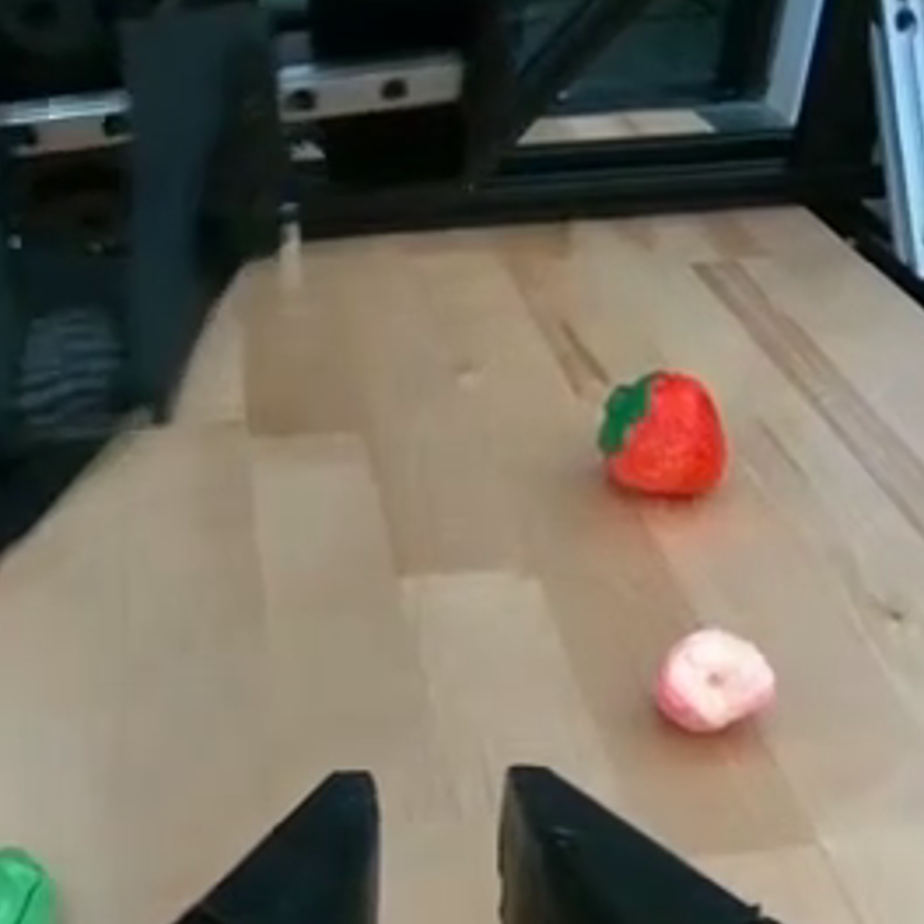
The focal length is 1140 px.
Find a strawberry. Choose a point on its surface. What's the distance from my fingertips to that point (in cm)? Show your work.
Where the fingertips would meet: at (444, 822), depth ≈ 11.0 cm
Strawberry: at (659, 418), depth ≈ 40.3 cm
Ahead = object depth − fingertip depth = 40.3 − 11.0 = 29.3 cm
Right of the fingertips ≈ 10.4 cm
Down from the fingertips ≈ -9.2 cm
Straight-line distance = √(ahead² + right² + down²) = √(29.3² + 10.4² + (-9.2)²) = 32.4 cm
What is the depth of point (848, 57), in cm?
59.1
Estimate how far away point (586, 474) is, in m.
0.439
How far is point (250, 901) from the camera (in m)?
0.076
